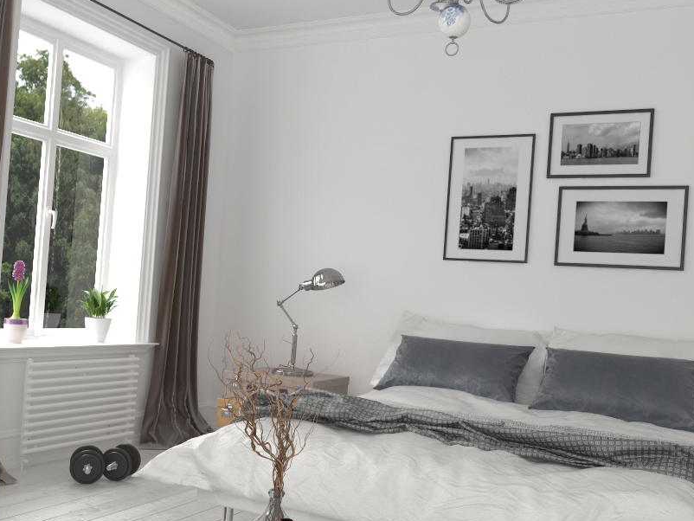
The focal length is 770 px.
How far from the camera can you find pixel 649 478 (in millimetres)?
2554

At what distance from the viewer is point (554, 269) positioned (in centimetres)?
475

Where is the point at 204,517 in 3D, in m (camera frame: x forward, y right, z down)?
(3.51, -0.66, 1.20)

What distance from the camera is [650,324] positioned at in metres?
4.49

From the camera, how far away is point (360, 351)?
5271 mm

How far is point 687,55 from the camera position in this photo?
178 inches

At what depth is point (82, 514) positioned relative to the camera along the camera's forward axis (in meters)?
3.41

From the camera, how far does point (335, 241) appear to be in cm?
542

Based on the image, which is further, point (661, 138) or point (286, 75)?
point (286, 75)

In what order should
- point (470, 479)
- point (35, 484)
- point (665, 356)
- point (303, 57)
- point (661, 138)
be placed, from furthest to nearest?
point (303, 57) → point (661, 138) → point (665, 356) → point (35, 484) → point (470, 479)

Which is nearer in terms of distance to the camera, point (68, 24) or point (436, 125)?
point (68, 24)

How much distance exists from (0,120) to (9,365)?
4.30 ft

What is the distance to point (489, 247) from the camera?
4929mm

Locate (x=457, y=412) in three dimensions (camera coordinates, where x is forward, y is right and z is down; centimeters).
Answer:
(386, 56, 77)

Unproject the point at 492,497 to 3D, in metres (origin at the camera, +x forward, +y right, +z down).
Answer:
(2.48, 0.47, 0.77)

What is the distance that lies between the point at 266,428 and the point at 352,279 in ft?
7.81

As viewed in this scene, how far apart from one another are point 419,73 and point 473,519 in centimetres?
349

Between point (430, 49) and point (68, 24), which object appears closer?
point (68, 24)

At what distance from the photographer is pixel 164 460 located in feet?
9.82

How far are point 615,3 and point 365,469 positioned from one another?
3395 mm

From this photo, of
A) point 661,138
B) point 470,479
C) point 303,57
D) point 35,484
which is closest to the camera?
point 470,479

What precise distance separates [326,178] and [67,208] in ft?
5.82

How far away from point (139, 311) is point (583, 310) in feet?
9.35
